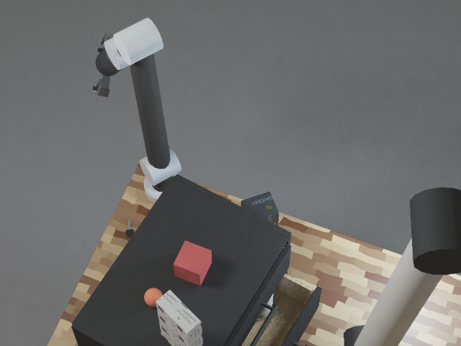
- So how far away from us is the box at (178, 322) in this picture?
- 2.03 m.
- What is the distance between the camera and the cube at (192, 262)?
- 2.22 m.
- Tell me if the ball at (152, 296) is farther away than the point at (381, 27).
- Nope.
- Say which is nearer to the lens: the point at (388, 244) or the point at (273, 342).
- The point at (273, 342).
- Give the depth of the point at (142, 121) relative to the camera.
- 2.39 m.
